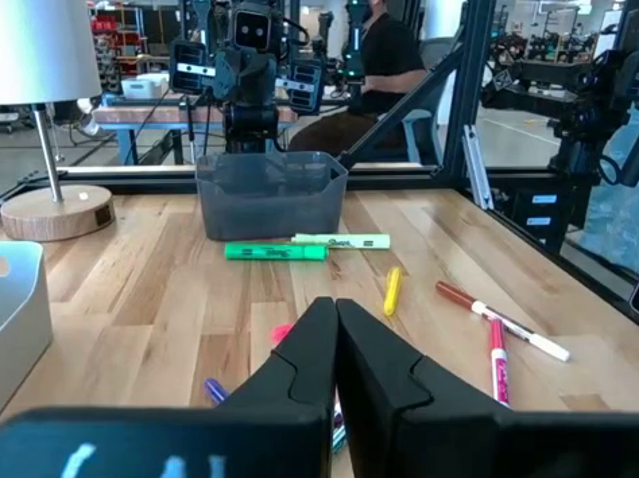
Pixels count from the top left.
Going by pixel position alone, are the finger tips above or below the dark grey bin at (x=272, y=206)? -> Below.
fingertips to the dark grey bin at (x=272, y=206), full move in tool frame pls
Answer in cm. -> Left 4.7 centimeters; down 8.5 centimeters; forward 43.7 centimeters.
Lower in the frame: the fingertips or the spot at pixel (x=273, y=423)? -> The spot at pixel (x=273, y=423).
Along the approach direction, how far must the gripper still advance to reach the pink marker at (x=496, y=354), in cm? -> About 20.1 centimeters.
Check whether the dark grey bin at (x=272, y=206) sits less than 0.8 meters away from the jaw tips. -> Yes.
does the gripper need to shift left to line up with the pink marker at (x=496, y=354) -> No.
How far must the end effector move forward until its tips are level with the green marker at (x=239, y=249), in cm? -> About 38.8 centimeters.
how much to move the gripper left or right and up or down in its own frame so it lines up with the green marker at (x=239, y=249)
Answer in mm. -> Left 85 millimeters; down 125 millimeters.
